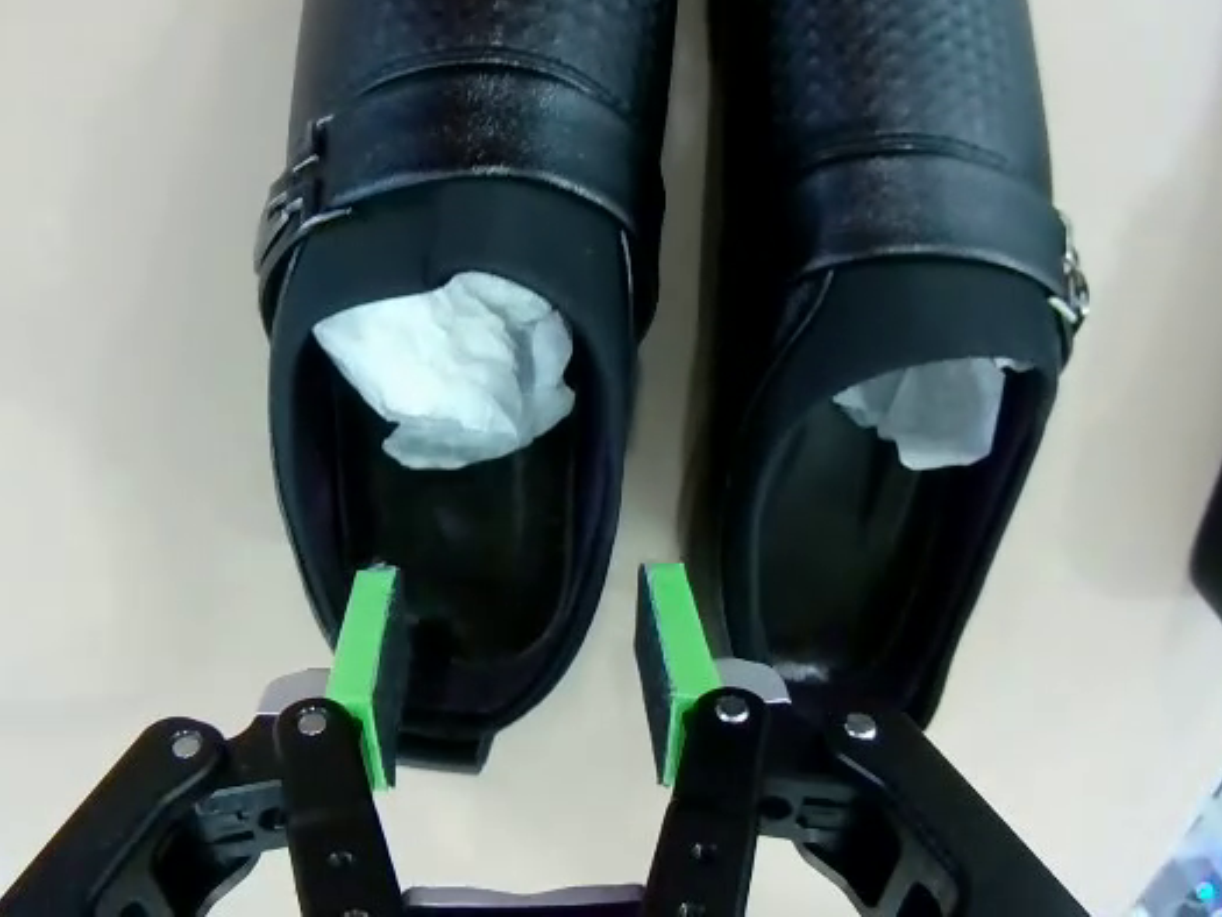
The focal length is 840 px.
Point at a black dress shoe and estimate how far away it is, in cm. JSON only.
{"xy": [482, 68], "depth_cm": 14.1}
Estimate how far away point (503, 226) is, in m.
0.133
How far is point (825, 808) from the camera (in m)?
0.091
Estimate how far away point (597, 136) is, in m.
0.141
